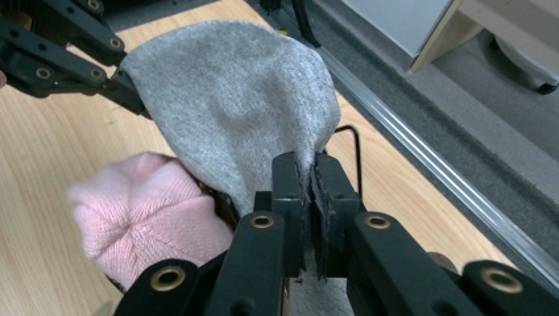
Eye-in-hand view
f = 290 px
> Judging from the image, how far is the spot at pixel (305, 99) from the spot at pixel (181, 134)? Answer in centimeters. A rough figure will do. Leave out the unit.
7
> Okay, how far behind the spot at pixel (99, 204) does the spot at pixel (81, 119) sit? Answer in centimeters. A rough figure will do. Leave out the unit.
25
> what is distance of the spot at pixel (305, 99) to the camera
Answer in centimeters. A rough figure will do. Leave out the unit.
13
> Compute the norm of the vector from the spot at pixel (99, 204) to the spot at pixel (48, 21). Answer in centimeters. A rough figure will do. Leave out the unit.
11
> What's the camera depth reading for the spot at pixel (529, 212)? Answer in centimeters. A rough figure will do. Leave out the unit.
104
